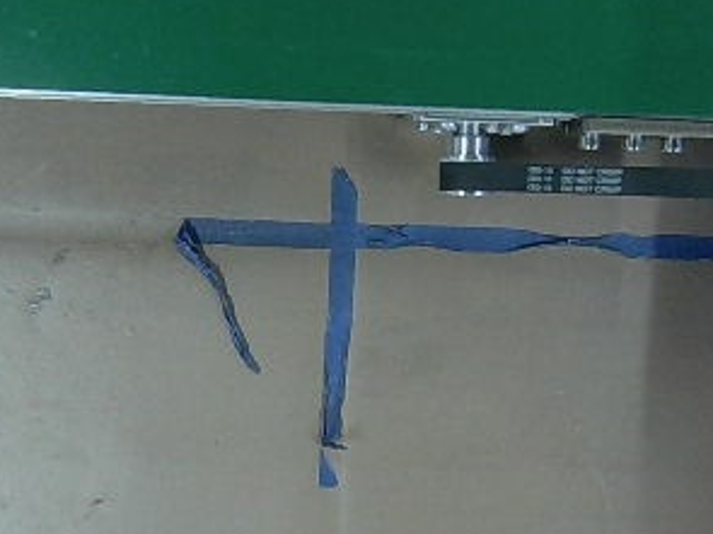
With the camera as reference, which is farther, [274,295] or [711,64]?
[274,295]

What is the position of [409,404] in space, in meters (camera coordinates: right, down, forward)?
(0.021, 0.056, 0.452)

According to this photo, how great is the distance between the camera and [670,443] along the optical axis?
18.10 inches

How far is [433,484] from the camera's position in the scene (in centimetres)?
45.5

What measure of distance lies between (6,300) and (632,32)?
9.98 inches

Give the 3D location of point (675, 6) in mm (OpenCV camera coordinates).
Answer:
(105, -86, 378)

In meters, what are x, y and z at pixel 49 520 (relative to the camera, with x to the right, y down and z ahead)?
(-0.123, 0.102, 0.447)

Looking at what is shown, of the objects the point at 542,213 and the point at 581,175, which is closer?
the point at 581,175

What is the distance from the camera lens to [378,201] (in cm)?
44.6

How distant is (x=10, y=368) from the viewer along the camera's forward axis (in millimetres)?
442

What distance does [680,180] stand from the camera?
38.7cm

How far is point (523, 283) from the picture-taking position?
0.45 m

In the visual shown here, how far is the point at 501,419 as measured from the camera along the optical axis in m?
0.46

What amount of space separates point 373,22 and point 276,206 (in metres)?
0.10

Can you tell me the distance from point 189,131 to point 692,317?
8.45 inches

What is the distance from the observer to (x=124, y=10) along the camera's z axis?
366mm

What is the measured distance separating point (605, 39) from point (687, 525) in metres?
0.21

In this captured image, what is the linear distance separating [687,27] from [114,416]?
0.845 ft

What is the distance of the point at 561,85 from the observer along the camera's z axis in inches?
14.76

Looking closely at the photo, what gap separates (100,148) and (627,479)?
250 mm

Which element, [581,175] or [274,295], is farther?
[274,295]
